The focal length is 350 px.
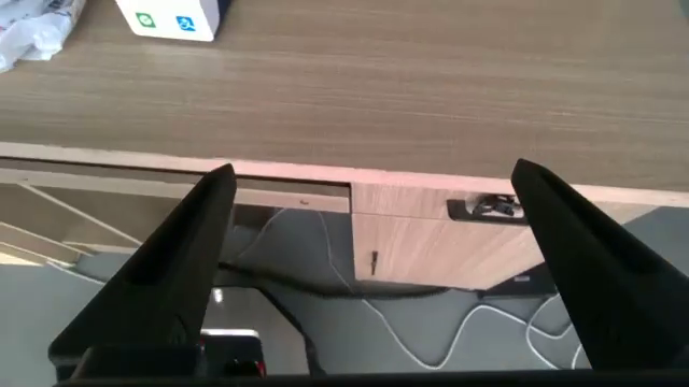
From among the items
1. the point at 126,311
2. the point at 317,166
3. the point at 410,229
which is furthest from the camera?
the point at 410,229

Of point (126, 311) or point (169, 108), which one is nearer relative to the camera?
point (126, 311)

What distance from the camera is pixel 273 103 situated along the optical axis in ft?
1.127

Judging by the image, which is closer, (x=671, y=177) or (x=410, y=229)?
(x=671, y=177)

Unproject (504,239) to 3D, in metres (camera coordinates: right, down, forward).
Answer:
(0.251, 0.073, 0.544)

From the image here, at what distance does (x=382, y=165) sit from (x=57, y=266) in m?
1.049

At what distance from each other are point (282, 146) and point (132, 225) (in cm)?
65.5

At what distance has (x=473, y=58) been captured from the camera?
1.237 feet

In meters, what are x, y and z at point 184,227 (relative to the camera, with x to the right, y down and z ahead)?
(-0.042, 0.009, 0.092)

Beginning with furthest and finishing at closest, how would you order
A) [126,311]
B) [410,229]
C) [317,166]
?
[410,229] > [317,166] > [126,311]

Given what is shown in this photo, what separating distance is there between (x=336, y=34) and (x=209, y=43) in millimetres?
137

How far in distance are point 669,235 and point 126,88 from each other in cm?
139.8

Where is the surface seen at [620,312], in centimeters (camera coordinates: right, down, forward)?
(6.2, 2.7, 7.8)

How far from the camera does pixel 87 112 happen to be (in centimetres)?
33.9

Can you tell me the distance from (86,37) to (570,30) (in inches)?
21.36

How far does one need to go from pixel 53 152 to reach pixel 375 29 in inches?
14.01

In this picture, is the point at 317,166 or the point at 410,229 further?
the point at 410,229

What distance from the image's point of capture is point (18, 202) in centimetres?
79.9

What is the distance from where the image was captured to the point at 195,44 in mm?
375

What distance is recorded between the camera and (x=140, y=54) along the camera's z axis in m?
0.368

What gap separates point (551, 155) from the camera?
0.332m

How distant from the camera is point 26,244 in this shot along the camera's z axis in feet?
2.869

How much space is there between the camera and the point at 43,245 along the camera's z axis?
3.010 ft
